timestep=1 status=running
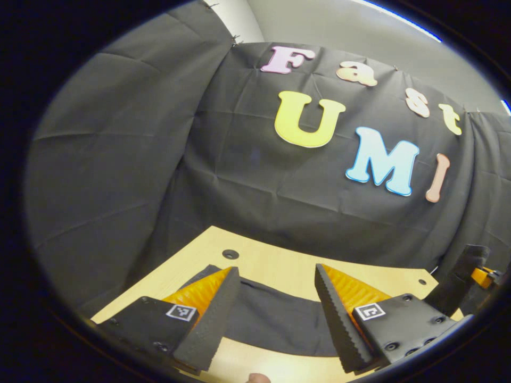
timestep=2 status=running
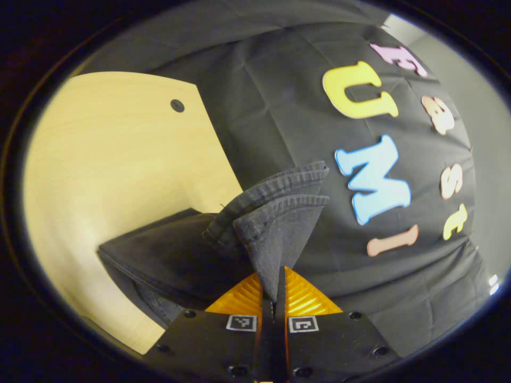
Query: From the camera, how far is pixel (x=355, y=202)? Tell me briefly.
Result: It's about 0.672 m away.
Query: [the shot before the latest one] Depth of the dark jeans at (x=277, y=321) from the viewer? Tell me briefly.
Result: The depth is 0.307 m.
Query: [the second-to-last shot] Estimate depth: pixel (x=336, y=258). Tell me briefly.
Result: Somewhere near 0.805 m.
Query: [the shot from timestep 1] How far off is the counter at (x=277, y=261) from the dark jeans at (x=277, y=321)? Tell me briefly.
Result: That's roughly 0.319 m.
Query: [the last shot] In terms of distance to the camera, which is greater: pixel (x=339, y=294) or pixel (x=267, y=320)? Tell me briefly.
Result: Pixel (x=339, y=294) is deeper.
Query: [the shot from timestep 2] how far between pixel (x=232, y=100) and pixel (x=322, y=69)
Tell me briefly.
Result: Estimated: 0.513 m.
